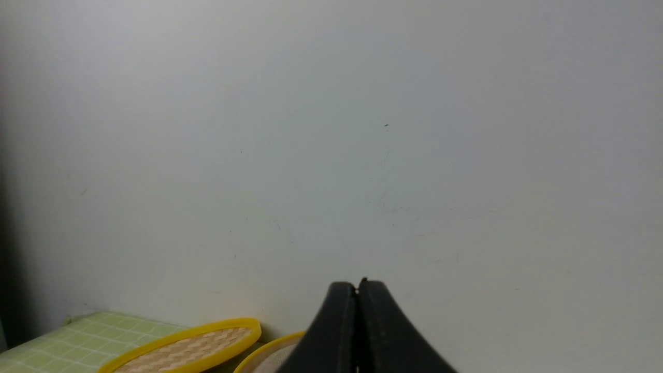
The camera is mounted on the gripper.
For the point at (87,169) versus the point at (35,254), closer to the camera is the point at (87,169).
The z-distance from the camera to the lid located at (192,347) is 0.858 metres.
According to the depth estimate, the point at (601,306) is 0.604 metres from the camera.
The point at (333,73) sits 0.685 metres from the camera.
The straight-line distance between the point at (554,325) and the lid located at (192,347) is 0.609 metres.
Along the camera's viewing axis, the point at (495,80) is 0.589 metres out.
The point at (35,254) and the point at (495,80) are 1.135 metres apart.
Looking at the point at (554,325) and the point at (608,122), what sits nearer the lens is the point at (608,122).
